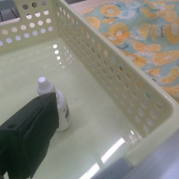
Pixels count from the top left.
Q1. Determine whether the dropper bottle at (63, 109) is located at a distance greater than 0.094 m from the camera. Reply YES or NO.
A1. YES.

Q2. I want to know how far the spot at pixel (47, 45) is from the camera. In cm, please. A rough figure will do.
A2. 31 cm.

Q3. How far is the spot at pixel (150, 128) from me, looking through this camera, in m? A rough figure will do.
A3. 0.17 m.

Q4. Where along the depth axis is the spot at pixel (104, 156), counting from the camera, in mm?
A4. 191 mm.

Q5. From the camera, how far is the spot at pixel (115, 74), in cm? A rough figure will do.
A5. 20 cm.

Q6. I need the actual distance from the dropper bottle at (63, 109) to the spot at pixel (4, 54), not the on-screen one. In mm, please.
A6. 191 mm.

